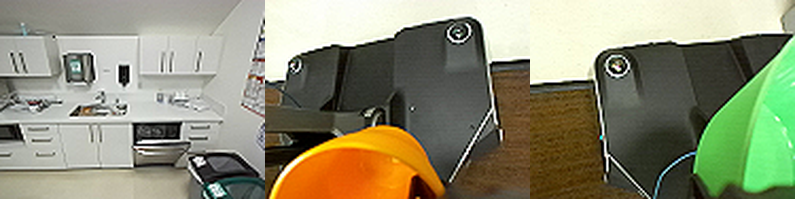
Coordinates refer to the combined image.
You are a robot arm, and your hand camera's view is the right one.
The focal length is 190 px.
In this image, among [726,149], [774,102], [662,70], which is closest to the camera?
[726,149]

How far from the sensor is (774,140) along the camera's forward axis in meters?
0.18

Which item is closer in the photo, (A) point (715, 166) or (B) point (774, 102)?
(A) point (715, 166)

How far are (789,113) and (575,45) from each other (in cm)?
73.1

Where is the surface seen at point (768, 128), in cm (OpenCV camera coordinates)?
(10.2, 2.8, 18.3)

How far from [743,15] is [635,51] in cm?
70.3

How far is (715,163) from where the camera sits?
0.424ft

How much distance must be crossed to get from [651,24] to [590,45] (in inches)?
10.42

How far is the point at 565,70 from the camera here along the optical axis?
0.69 metres

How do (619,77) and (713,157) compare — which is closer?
(713,157)

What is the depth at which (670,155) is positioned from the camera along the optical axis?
413 mm

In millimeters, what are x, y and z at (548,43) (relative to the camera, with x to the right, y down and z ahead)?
(-411, -202, 702)

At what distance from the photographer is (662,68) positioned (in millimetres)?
474

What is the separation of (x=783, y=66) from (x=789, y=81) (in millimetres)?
17

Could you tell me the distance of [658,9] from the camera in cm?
82.6

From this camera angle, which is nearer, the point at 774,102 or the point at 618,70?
the point at 774,102

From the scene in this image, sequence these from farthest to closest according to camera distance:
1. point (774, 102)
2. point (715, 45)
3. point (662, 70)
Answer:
1. point (715, 45)
2. point (662, 70)
3. point (774, 102)

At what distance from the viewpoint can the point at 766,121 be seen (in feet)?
0.60

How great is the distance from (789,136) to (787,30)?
1.00 m

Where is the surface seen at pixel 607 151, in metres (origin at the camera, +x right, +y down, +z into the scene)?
(-0.112, 0.106, 0.395)

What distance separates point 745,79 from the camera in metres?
0.55

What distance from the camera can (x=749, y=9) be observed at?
0.93 meters

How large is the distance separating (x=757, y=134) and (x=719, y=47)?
0.45 metres
